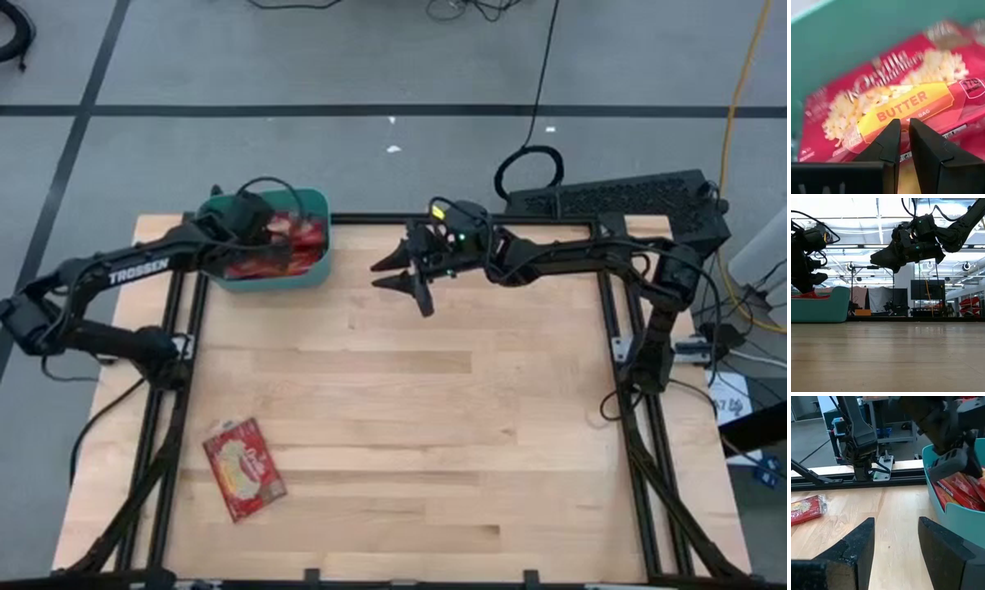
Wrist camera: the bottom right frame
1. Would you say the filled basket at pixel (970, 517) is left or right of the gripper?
Right.
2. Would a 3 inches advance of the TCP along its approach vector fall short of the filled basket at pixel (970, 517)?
Yep.
